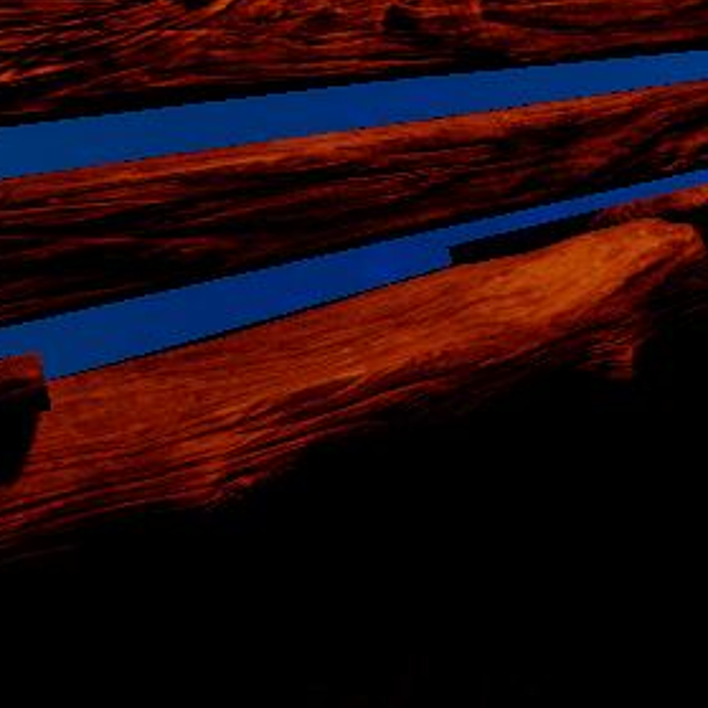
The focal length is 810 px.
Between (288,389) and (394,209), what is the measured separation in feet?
2.39

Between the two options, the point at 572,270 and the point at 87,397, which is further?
the point at 572,270

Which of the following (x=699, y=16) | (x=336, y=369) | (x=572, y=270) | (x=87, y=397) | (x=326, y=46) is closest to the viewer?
(x=87, y=397)

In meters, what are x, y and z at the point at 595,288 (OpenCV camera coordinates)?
(0.68, -0.19, 2.17)

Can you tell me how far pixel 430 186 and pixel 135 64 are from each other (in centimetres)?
84

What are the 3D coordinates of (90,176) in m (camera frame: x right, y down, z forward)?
(-0.56, -0.40, 1.91)

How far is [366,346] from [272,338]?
0.70ft

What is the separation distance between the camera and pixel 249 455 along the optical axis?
1.75 metres

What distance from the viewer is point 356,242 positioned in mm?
2297

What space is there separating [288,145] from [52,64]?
1.80 feet

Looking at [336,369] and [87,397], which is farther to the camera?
[336,369]

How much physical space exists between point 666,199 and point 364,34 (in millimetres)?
1053

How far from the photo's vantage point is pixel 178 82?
1.89 metres

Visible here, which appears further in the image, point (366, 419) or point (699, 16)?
point (699, 16)

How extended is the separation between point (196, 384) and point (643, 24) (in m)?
1.77

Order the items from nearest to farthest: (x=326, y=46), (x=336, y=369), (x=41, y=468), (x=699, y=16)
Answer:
(x=41, y=468), (x=336, y=369), (x=326, y=46), (x=699, y=16)

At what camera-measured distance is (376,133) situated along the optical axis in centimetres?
219

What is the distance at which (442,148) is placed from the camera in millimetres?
2268

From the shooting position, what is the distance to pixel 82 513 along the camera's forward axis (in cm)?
163

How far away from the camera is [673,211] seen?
7.78ft

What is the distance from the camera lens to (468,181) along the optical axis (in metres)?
2.37

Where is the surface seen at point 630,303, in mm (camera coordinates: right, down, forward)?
(792, -149, 2209)

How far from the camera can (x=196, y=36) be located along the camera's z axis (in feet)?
6.09
